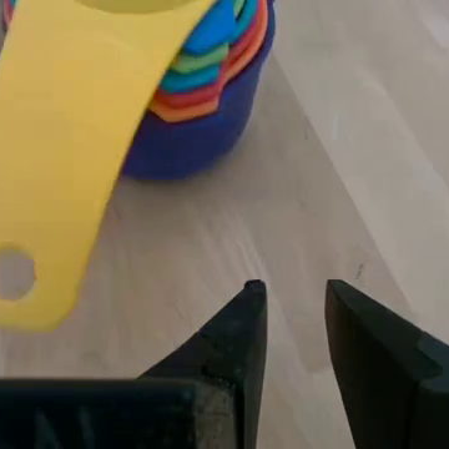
The fingertips will meet the yellow handle seen at (41, 187) after a gripper-frame move of 2.2 inches to the left, 1.3 inches up and 0.5 inches back.
